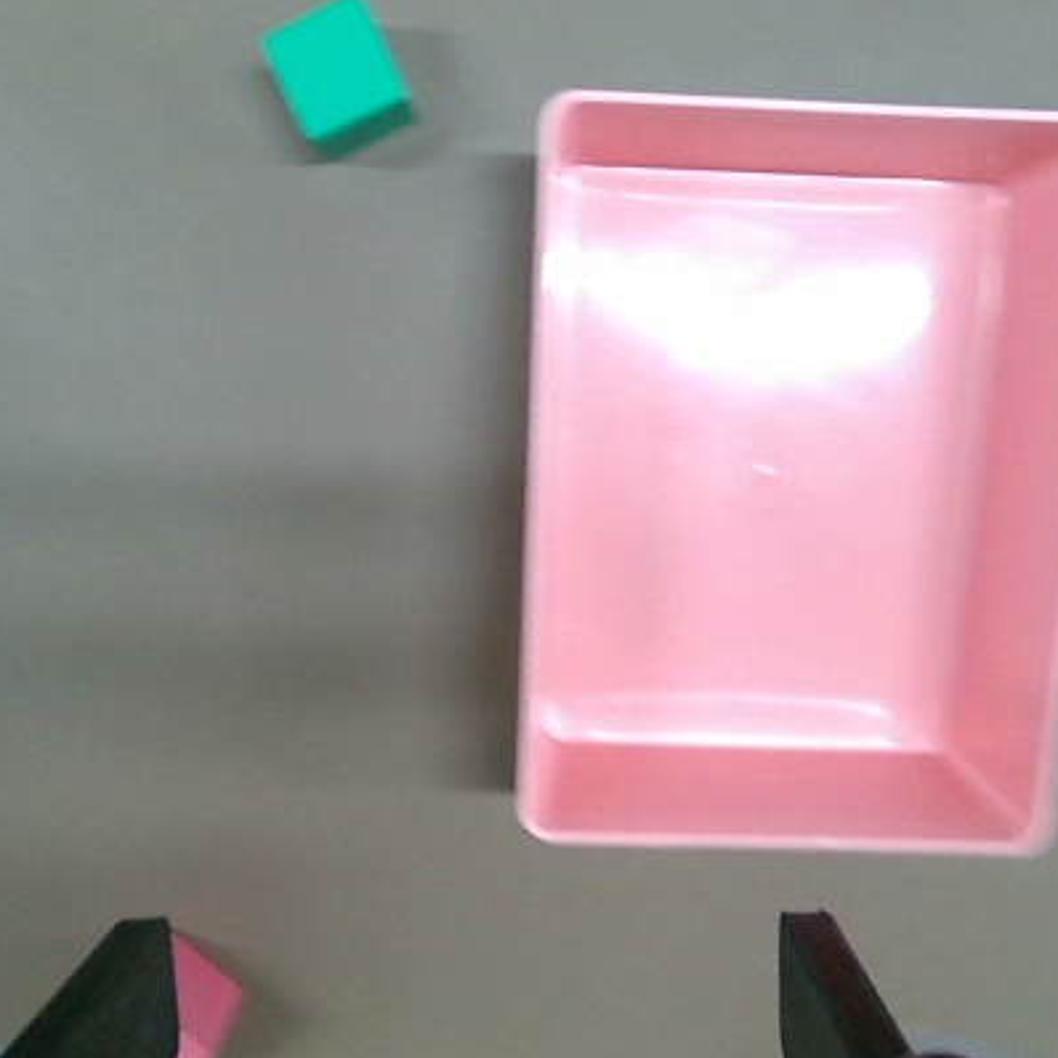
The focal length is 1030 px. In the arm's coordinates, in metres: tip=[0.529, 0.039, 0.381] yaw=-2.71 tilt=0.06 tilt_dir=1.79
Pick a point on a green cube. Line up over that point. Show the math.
Green cube: pixel (330, 57)
Where the gripper would land: (527, 542)
Offset right in the picture: about -0.083 m
Offset up in the picture: about 0.226 m
Picture right, in the arm's axes = (cos(yaw), sin(yaw)) = (cos(-2.71), sin(-2.71)) = (-0.908, -0.418)
Picture up, in the arm's axes = (-sin(yaw), cos(yaw)) = (0.418, -0.908)
Move = offset right * picture right + offset up * picture up = -0.083 * (-0.908, -0.418) + 0.226 * (0.418, -0.908) = (0.170, -0.171) m
Target = tip + move = (0.529, 0.039) + (0.170, -0.171) = (0.699, -0.132) m
Distance to move = sqrt(0.170^2 + (-0.171)^2) = 0.241 m
Already lined up (within 0.02 m)? 0.241 >= 0.02, so no
